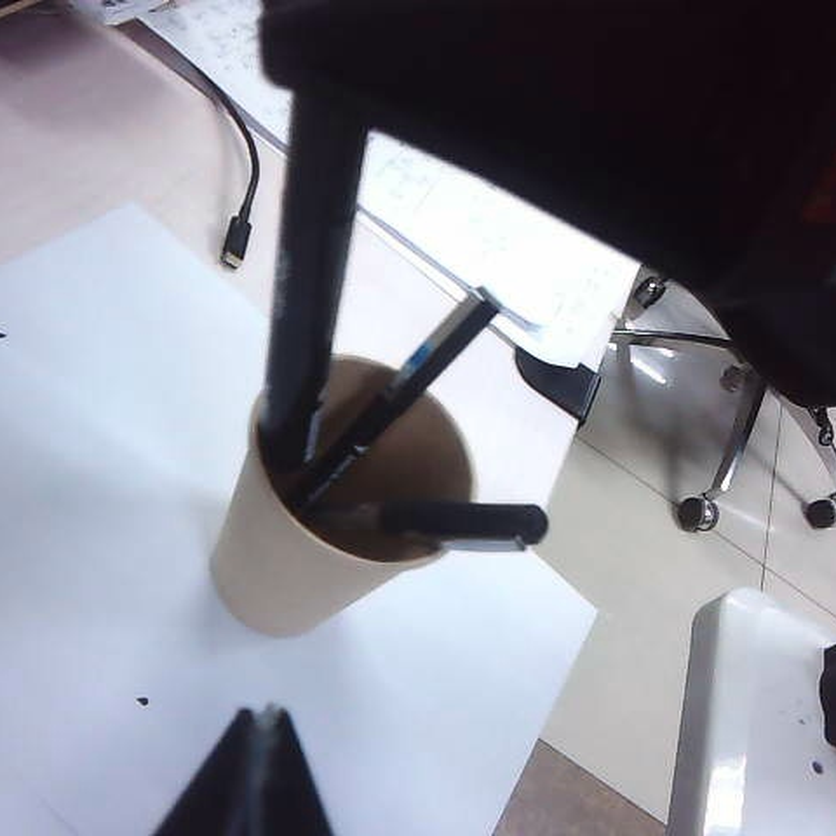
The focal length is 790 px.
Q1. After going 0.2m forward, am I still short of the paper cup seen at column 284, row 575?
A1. no

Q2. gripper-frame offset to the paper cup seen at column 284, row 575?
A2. left by 0.011m, down by 0.083m and forward by 0.128m

